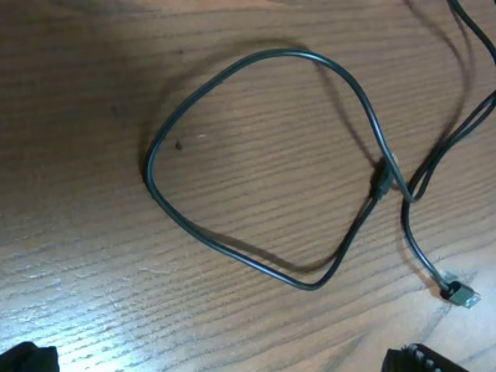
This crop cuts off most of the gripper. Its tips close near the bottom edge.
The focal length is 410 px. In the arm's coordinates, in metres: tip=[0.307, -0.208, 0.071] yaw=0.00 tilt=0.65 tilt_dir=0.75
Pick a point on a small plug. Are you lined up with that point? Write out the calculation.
Small plug: at (460, 295)
Where the gripper would land, going straight down: (124, 301)
Error right in the image ≈ 0.222 m
Error up in the image ≈ -0.017 m
Image right, in the arm's axes = (cos(yaw), sin(yaw)) = (cos(0.00), sin(0.00)) = (1.000, 0.000)
Image up, in the arm's axes = (-sin(yaw), cos(yaw)) = (0.000, 1.000)
Move = error right · image right + error up · image up = 0.222 · (1.000, 0.000) + (-0.017) · (0.000, 1.000) = (0.222, -0.017) m
New position = tip + move = (0.307, -0.208) + (0.222, -0.017) = (0.529, -0.225) m
Length of the move = √(0.222² + (-0.017)²) = 0.223 m
Lined up (within 0.02 m)? 0.223 ≥ 0.02, so no
